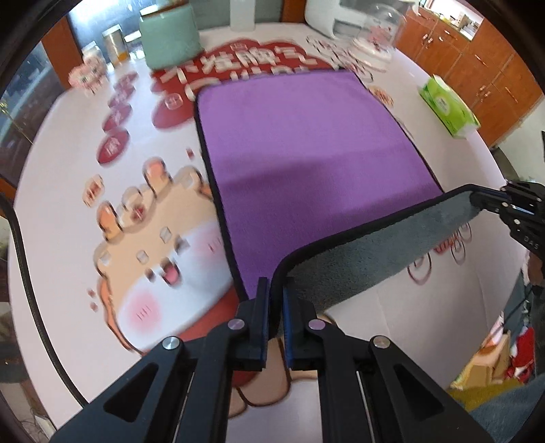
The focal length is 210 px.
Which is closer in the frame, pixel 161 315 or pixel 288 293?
pixel 288 293

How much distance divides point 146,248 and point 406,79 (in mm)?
625

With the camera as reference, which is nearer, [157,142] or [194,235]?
[194,235]

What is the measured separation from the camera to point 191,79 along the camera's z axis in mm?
257

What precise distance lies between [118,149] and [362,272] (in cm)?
30.9

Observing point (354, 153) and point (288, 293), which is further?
point (354, 153)

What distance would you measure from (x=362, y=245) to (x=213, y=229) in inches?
5.03

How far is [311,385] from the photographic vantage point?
14.9cm

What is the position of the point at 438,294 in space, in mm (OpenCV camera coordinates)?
(201, 76, 184)

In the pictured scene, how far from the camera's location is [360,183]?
0.691ft

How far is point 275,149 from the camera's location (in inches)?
8.39

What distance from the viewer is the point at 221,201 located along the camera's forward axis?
0.190 m

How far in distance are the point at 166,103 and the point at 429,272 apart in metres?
0.413

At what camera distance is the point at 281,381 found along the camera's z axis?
150mm

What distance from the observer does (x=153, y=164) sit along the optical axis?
203 millimetres

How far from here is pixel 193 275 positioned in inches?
6.77

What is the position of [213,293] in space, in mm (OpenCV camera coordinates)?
(-49, 53, 169)

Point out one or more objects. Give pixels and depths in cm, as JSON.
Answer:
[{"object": "grey underside", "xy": [381, 248], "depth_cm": 15.5}, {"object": "printed tablecloth", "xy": [102, 218], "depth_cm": 17.8}, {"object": "purple towel", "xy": [300, 146], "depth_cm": 21.7}]
